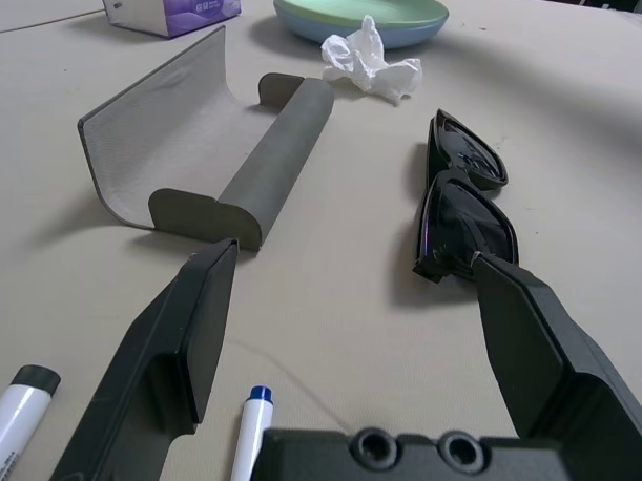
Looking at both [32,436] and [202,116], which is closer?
[32,436]

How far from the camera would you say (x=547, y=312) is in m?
0.090

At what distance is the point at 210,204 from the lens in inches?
7.70

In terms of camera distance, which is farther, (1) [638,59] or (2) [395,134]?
(1) [638,59]

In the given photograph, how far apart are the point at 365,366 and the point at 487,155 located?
0.172 m

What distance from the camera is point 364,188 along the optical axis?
25.3cm

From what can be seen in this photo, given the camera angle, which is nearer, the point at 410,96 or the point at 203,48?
the point at 203,48

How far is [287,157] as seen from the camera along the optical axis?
0.235 metres

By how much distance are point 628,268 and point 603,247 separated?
0.053 feet

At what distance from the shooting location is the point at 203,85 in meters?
0.285

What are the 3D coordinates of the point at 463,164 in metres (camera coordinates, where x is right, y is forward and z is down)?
(0.083, 0.242, -0.045)

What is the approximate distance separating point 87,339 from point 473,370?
0.158 m

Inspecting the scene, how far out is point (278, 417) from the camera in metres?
0.151

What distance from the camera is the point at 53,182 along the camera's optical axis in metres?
0.242

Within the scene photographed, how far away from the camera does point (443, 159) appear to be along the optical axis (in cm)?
24.2

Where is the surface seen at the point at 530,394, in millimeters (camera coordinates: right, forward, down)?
(45, 89, 33)

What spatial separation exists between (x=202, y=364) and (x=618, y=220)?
0.840ft

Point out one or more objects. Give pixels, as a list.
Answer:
- grey oblong glasses case (224, 159)
- blue plate (330, 33)
